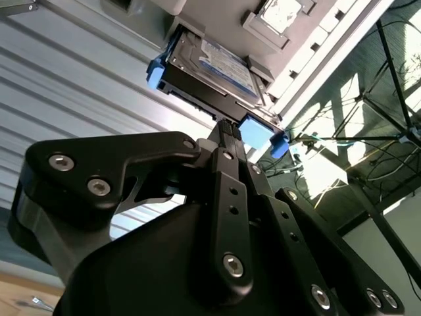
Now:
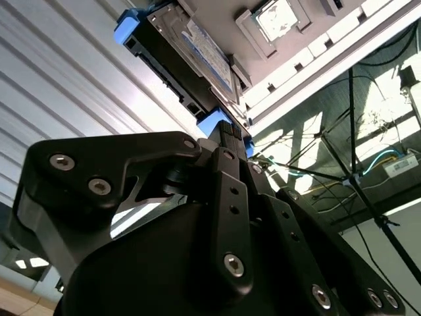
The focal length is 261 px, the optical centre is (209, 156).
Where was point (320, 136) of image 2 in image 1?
[361, 99]
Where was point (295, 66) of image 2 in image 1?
[312, 47]
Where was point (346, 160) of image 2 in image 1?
[398, 115]
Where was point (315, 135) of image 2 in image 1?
[356, 99]
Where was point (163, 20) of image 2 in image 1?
[181, 56]
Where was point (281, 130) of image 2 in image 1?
[318, 104]
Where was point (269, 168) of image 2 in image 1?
[315, 145]
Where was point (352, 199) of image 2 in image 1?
[416, 155]
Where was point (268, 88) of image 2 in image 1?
[290, 75]
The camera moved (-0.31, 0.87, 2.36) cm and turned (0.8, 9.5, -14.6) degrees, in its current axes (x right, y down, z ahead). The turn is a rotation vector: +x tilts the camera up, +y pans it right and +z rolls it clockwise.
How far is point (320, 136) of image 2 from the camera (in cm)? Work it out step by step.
In image 1: (361, 99)
Lens distortion: small
With the camera's turn undone = (361, 99) rotated by (-0.8, -9.5, 14.6) degrees = (316, 139)
Disparity in x = 316 - 320 = -4 px, too small to triangulate
Depth: about 130.9 cm
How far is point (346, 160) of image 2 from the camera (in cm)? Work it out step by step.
In image 1: (398, 115)
Lens distortion: small
With the camera's turn undone = (398, 115) rotated by (-0.8, -9.5, 14.6) degrees = (342, 161)
Disparity in x = 342 - 346 = -4 px, too small to triangulate
Depth: about 138.3 cm
